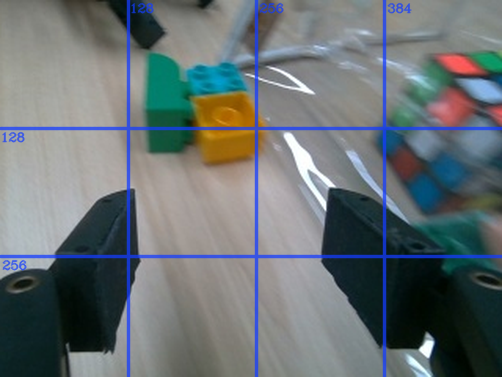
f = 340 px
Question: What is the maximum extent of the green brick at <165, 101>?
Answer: Approx. 51 millimetres

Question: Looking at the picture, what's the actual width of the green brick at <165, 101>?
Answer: Approx. 21 millimetres

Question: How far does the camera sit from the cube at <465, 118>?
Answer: Approx. 142 millimetres

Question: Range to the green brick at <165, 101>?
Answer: Approx. 165 millimetres

